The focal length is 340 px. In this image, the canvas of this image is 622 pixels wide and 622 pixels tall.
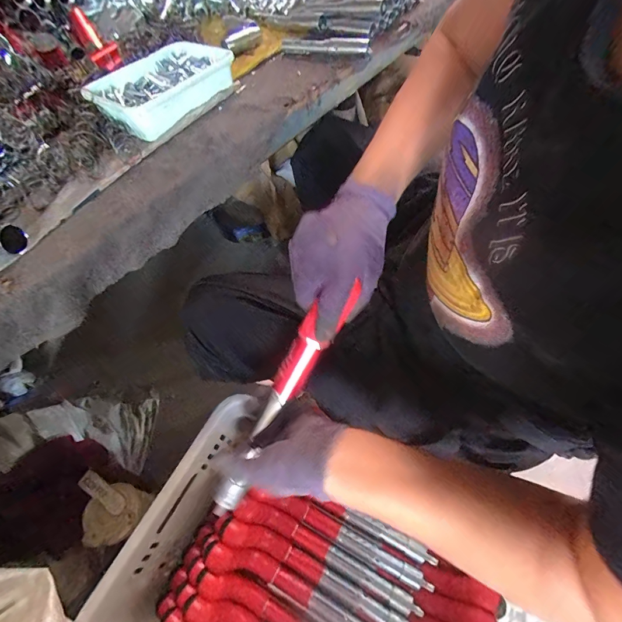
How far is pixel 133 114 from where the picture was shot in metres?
0.386

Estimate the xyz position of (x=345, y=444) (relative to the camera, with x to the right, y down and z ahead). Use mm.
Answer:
(29, 112, 283)

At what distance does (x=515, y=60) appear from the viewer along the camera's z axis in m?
0.204

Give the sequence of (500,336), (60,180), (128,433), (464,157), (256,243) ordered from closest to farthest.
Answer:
1. (500,336)
2. (464,157)
3. (60,180)
4. (128,433)
5. (256,243)

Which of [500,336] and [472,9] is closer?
[500,336]

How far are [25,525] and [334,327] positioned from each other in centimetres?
72.8

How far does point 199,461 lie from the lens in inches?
20.09

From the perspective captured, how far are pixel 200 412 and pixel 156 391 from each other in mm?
127

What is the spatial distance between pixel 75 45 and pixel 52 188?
0.374 metres

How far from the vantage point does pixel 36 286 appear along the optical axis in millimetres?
316

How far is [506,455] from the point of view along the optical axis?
1.210 feet

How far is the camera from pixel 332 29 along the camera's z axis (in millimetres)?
545

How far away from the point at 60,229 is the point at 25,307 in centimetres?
8.9

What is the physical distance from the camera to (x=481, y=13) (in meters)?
0.304

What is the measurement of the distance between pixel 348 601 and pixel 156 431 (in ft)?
1.708

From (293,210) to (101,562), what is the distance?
0.937 meters

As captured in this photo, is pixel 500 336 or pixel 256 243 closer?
pixel 500 336

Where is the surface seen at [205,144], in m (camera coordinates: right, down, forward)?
(-0.129, -0.203, 0.412)

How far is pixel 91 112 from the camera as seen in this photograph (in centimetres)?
41.1

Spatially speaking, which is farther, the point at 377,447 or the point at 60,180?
the point at 60,180

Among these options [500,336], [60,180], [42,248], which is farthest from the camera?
[60,180]

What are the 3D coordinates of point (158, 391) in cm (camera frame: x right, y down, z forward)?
(-37.5, 19.7, 83.0)

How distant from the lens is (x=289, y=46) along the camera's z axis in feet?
1.747
